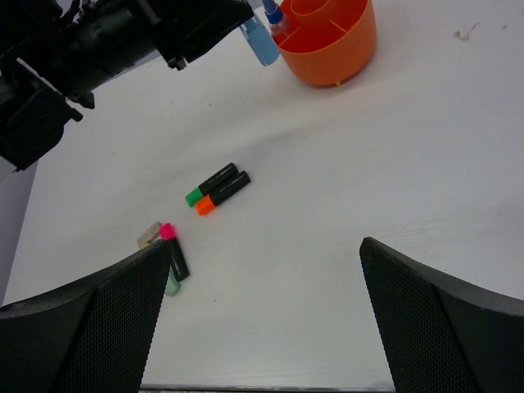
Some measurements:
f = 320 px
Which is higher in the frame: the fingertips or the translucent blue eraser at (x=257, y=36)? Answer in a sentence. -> The translucent blue eraser at (x=257, y=36) is higher in the frame.
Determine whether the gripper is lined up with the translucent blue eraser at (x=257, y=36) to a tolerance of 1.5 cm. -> no
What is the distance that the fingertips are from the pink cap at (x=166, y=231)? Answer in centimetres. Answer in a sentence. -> The distance from the fingertips to the pink cap at (x=166, y=231) is 44.4 cm.
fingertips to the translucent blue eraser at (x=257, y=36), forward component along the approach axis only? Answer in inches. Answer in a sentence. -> Projected onto the approach axis, the distance from the fingertips to the translucent blue eraser at (x=257, y=36) comes to 11.5 in.
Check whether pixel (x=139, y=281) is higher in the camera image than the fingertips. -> No.
